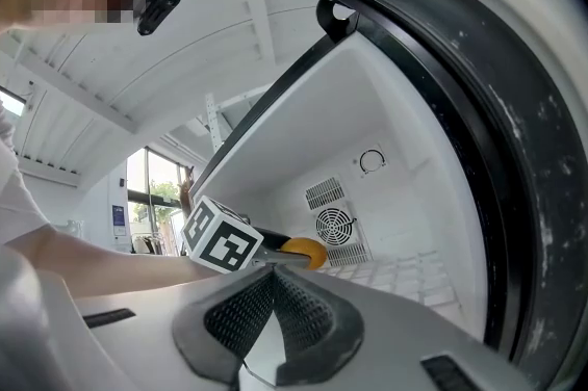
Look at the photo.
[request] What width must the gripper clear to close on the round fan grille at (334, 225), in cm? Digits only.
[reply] 7.5
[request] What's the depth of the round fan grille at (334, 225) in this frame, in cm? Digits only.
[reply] 30.4
